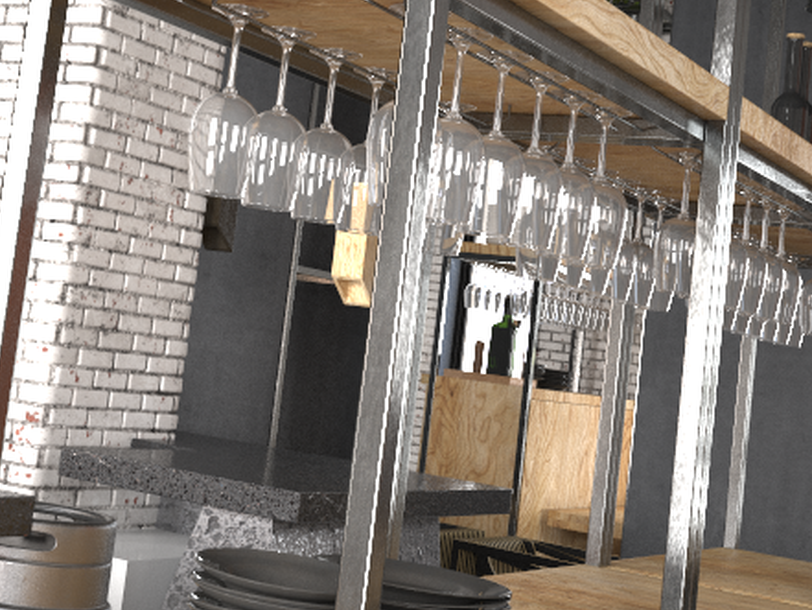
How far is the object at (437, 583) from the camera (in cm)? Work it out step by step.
Edges: (381, 579), (509, 590)
Real span ~ 19.7 cm
Span in the image = sqrt((509 - 381)**2 + (590 - 579)**2) = 128 px
Focal length ~ 1630 px
Depth = focal length * real span / span in the image = 1630 * 19.7 / 128 = 250.9 cm
